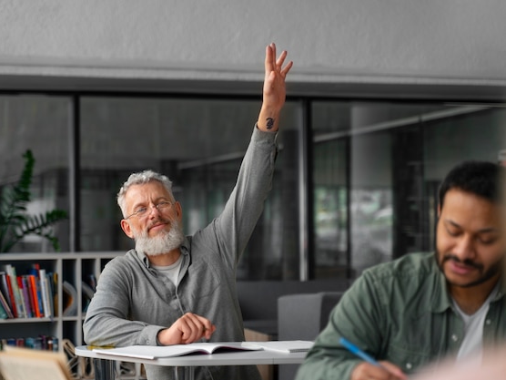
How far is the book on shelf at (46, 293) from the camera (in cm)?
648.0
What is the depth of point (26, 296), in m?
6.47
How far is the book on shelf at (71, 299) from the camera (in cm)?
659.4
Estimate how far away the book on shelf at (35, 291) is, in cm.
648.4
